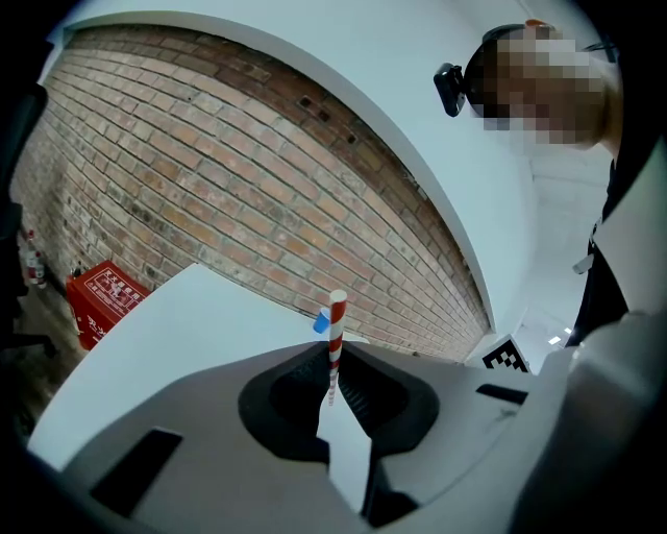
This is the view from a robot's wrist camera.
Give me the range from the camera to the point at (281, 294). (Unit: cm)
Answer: 56.9cm
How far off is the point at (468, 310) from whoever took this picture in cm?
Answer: 119.5cm
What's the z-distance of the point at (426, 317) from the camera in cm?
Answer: 94.3cm
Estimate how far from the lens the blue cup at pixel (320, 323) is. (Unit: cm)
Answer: 55.1cm
